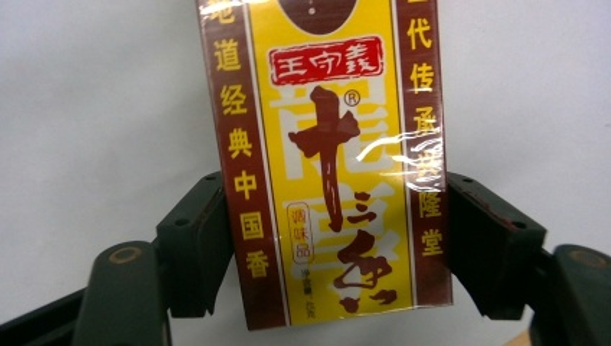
(1) What's the distance from my viewpoint to the spot at x=81, y=97?
a. 10.2 centimetres
b. 19.2 centimetres
c. 5.5 centimetres
Solution: a. 10.2 centimetres
(2) Say whether the spot at x=345, y=271 sits closer to the lens than the spot at x=149, y=317 does.
a. No
b. Yes
Solution: a. No
(3) is the camera less than 5.4 centimetres away from the spot at x=195, y=74
a. Yes
b. No
Solution: b. No
(4) Depth check: which is nearer the camera, the spot at x=559, y=179 or the spot at x=313, y=51?
a. the spot at x=559, y=179
b. the spot at x=313, y=51
Solution: b. the spot at x=313, y=51
(5) What distance separates the spot at x=411, y=255 from the camera?
a. 7.8 centimetres
b. 16.7 centimetres
Solution: a. 7.8 centimetres
